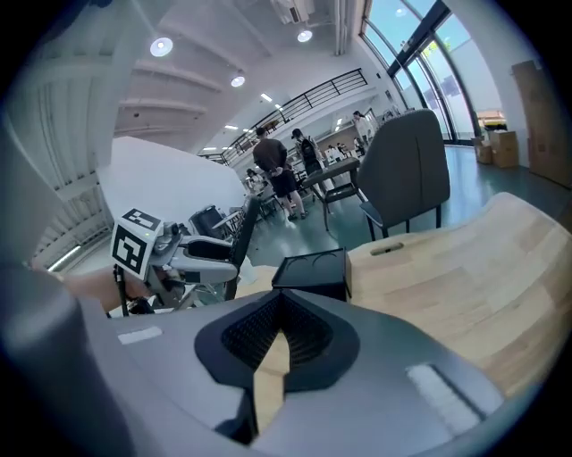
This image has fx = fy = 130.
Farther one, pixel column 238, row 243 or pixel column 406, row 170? pixel column 406, row 170
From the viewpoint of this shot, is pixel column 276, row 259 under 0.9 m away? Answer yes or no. no
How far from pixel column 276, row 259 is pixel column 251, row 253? 0.712 m
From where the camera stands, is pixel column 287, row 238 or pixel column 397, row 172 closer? pixel column 397, row 172
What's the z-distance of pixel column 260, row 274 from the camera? 0.662 m
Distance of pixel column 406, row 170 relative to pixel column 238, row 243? 0.575 m
